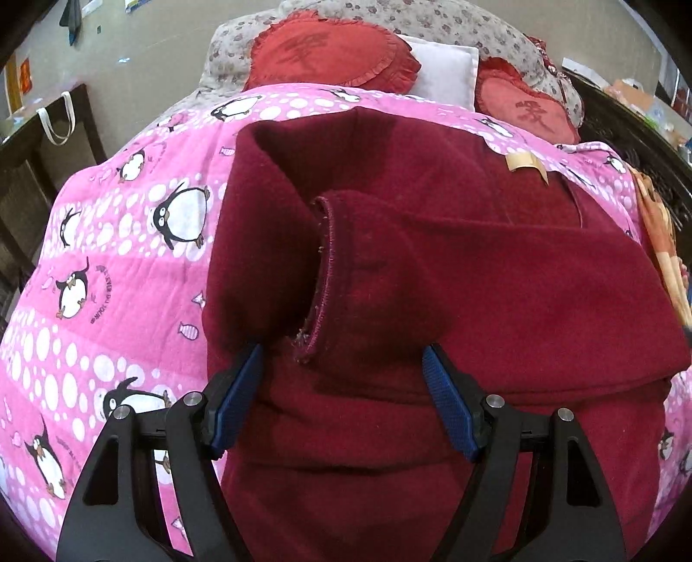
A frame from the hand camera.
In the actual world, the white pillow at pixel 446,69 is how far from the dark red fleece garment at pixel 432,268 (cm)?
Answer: ~66.9 cm
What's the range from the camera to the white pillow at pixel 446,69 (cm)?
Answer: ~46.9 cm
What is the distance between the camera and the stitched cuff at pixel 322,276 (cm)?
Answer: ~10.3 cm
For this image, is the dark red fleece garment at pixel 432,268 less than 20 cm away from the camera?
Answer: yes
